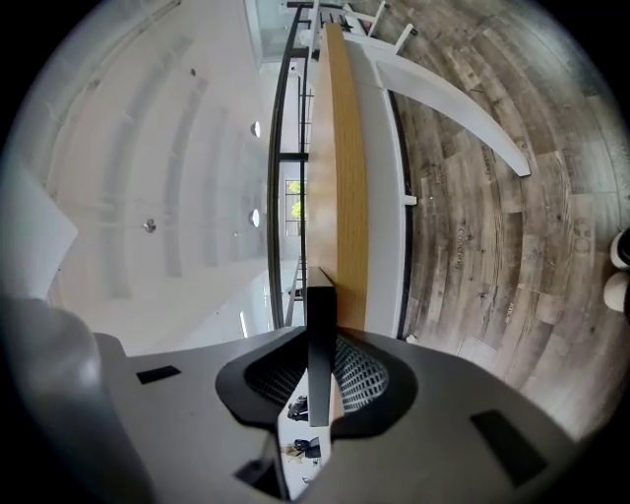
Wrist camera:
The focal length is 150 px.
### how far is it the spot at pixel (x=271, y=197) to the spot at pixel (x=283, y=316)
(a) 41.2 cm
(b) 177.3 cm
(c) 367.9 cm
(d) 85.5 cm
(d) 85.5 cm

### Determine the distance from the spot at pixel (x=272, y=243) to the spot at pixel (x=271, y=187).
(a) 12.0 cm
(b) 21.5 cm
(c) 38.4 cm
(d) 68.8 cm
(c) 38.4 cm

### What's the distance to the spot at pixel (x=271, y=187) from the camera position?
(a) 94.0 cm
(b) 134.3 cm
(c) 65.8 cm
(a) 94.0 cm

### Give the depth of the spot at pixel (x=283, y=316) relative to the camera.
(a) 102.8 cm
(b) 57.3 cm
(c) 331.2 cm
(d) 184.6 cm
(a) 102.8 cm

